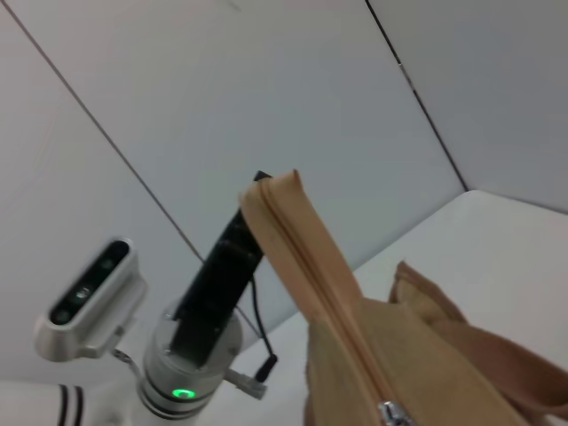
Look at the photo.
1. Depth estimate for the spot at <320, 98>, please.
about 77.8 cm
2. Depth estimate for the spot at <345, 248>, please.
about 83.4 cm
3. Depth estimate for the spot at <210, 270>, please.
about 25.4 cm
